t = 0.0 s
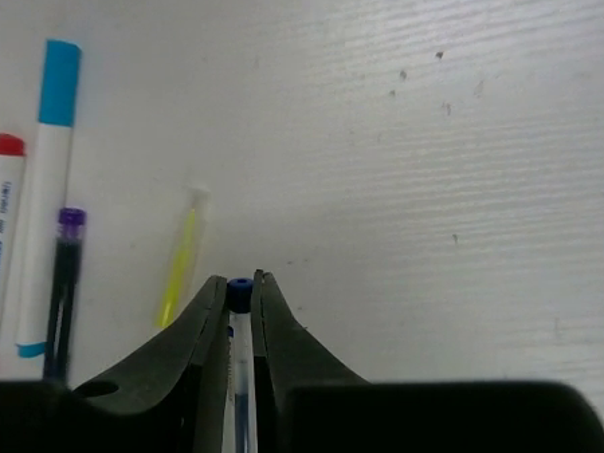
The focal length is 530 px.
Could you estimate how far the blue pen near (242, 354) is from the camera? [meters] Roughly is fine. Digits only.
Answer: 0.09
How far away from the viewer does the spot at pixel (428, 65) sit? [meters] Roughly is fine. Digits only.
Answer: 0.18
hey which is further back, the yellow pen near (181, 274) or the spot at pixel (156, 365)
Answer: yellow pen near (181, 274)
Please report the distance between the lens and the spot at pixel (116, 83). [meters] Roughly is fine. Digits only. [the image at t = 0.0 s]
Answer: 0.19
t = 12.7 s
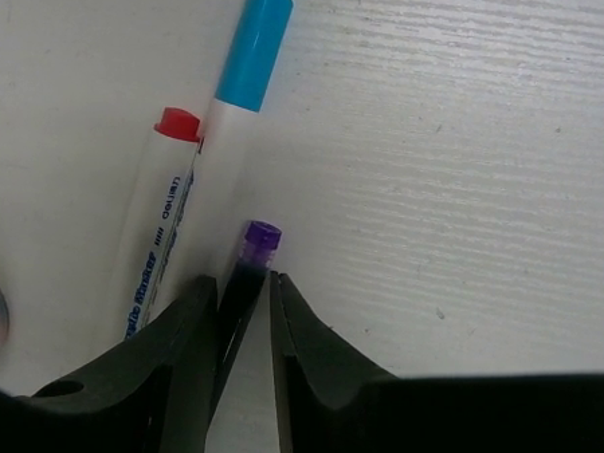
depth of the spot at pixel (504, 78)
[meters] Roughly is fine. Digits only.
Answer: 0.14
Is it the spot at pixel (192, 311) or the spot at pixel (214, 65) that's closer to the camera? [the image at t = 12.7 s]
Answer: spot at pixel (192, 311)
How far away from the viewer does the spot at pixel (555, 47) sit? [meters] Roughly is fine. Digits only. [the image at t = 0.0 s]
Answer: 0.18
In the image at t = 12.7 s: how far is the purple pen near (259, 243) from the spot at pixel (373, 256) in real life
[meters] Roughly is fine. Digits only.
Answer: 0.03
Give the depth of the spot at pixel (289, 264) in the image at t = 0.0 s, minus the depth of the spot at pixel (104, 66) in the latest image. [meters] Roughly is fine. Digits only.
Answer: 0.05
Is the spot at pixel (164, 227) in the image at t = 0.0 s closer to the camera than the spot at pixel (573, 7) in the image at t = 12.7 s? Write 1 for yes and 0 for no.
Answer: 0
